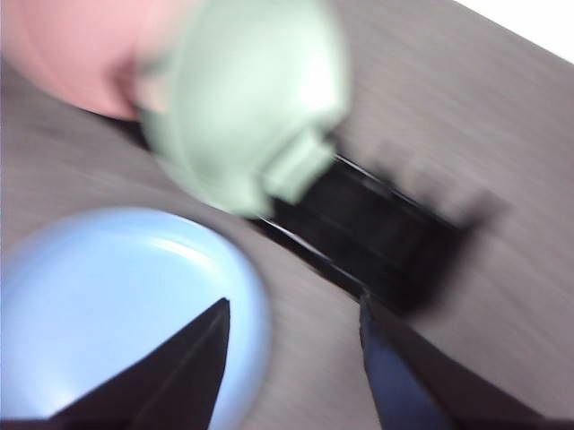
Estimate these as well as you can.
[INFO] fingertip line-up move for the green plate at [241, 107]: left 4.5 centimeters, then up 3.1 centimeters
[INFO] the blue plate at [125, 305] left/right from fingers: left 13.4 centimeters
[INFO] the rack at [378, 233] left-right offset relative to the gripper: right 7.5 centimeters
[INFO] the blue plate at [125, 305] forward distance from tips along the gripper's axis: 16.8 centimeters
